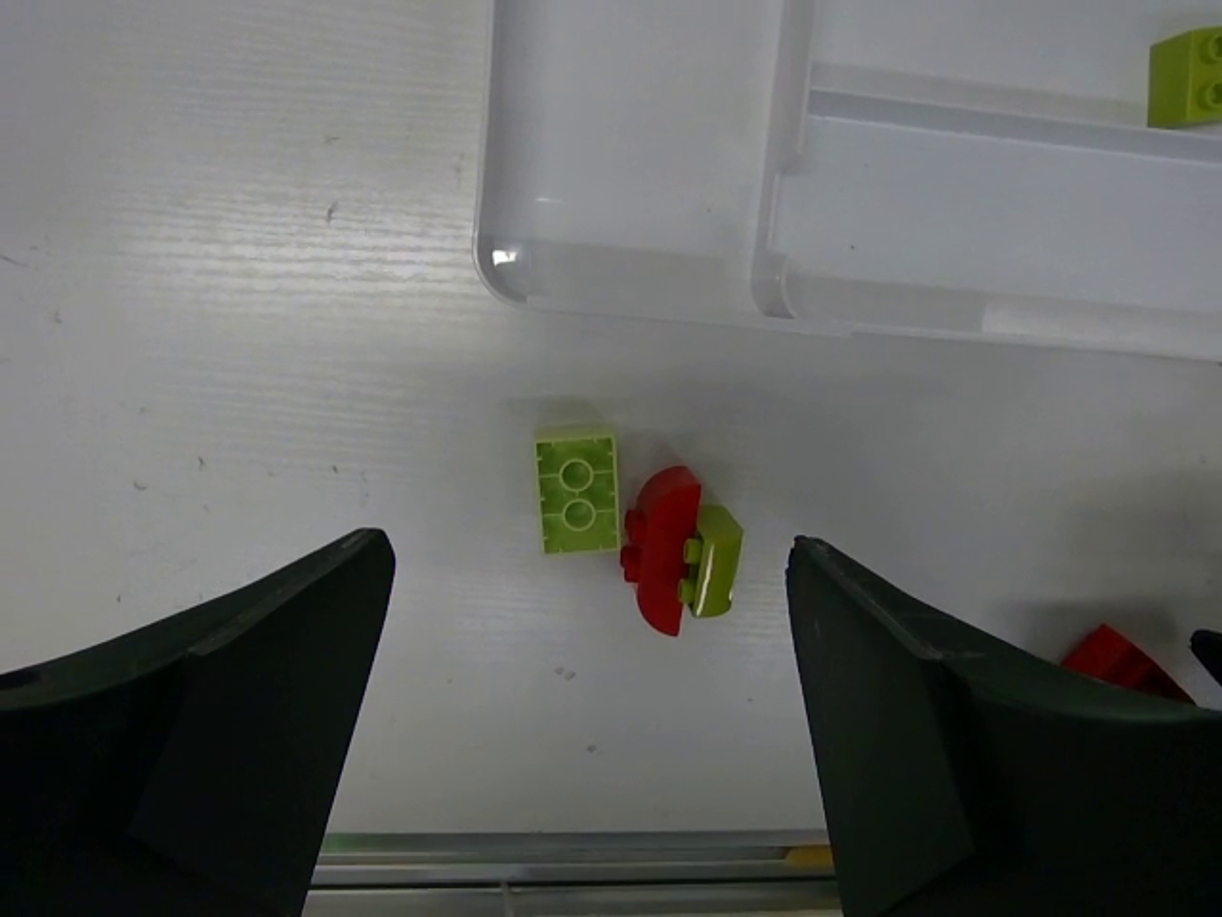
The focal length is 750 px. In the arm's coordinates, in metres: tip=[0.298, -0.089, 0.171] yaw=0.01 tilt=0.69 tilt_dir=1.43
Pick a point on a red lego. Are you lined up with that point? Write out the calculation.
Red lego: at (659, 526)
Going straight down, the gripper lands at: (550, 437)
Error right in the image ≈ 0.041 m
Error up in the image ≈ -0.033 m
Image right, in the arm's axes = (cos(yaw), sin(yaw)) = (cos(0.01), sin(0.01)) = (1.000, 0.010)
Image up, in the arm's axes = (-sin(yaw), cos(yaw)) = (-0.010, 1.000)
Move = error right · image right + error up · image up = 0.041 · (1.000, 0.010) + (-0.033) · (-0.010, 1.000) = (0.041, -0.033) m
New position = tip + move = (0.298, -0.089) + (0.041, -0.033) = (0.339, -0.122) m
Distance to move = √(0.041² + (-0.033)²) = 0.053 m
Lined up (within 0.02 m)? 0.053 ≥ 0.02, so no
